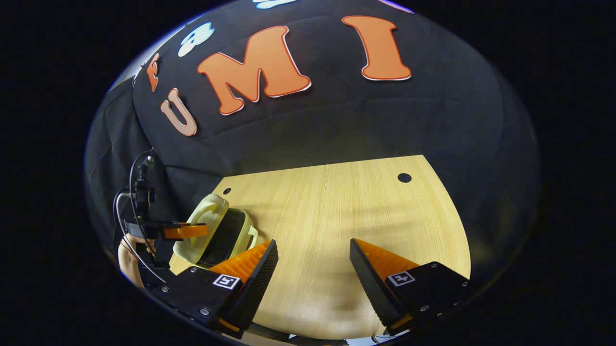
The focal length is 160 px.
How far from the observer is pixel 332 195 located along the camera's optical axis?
21.22 inches

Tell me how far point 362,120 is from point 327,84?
182 millimetres

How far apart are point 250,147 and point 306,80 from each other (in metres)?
0.405

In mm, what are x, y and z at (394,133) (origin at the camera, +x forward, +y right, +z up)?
(491, 319, 188)

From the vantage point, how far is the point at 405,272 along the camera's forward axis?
0.221ft

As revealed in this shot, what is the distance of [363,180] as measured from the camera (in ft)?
1.813

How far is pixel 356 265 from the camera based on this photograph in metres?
0.116

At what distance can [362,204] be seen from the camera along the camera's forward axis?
472 millimetres

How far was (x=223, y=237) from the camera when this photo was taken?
1.368 feet

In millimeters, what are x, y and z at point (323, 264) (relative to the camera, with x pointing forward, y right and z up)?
(348, 39, -255)

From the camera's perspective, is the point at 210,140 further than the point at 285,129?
Yes

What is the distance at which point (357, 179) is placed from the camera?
1.863ft

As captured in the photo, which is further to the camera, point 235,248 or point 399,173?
point 399,173

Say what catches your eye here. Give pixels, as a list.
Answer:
- suitcase (215, 208)

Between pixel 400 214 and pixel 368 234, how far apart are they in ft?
0.406

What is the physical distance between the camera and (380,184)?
0.514 meters

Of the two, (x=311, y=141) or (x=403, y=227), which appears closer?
(x=403, y=227)

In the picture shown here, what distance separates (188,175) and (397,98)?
1.193 meters
